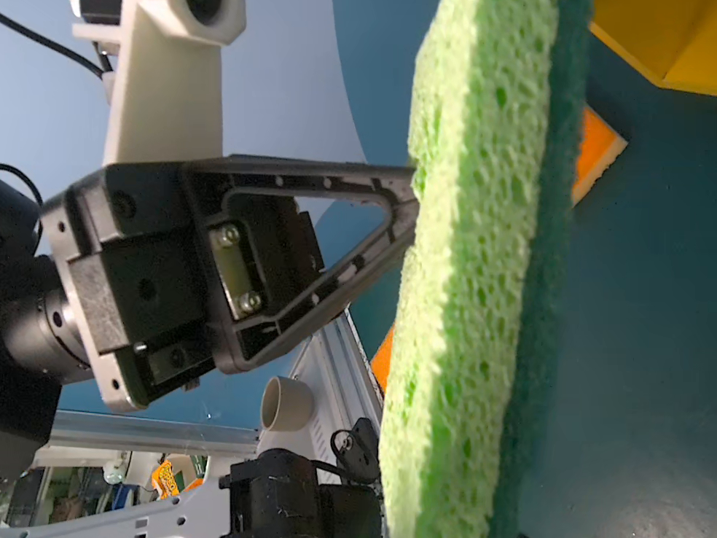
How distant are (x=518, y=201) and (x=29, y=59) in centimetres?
56.0

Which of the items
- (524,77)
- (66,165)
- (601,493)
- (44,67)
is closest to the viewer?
(524,77)

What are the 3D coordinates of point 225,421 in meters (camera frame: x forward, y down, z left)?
(0.803, 0.229, 0.209)

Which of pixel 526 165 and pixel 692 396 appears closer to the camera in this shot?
pixel 526 165

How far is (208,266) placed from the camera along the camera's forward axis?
15.4cm

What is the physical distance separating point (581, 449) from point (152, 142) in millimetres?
297

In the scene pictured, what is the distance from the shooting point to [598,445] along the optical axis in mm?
300

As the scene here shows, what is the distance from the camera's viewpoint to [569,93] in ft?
0.247

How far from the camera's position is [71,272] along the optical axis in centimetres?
14.0

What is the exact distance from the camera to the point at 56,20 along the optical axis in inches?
18.97

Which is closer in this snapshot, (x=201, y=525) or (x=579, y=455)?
(x=579, y=455)

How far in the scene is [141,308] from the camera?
14.3 centimetres

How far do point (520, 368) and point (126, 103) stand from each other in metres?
0.146

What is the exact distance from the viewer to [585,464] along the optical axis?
30.4 cm

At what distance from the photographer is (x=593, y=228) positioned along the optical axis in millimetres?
340

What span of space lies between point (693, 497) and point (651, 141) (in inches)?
8.21

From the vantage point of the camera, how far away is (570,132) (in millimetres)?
76

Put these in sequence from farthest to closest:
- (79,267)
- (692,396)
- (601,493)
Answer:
(601,493)
(692,396)
(79,267)

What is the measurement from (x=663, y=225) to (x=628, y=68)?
0.122 m

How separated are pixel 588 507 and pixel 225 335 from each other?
0.864 feet

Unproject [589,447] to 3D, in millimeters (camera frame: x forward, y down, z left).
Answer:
(304, 108, -151)

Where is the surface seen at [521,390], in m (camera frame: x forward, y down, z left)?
(0.077, 0.018, -0.027)
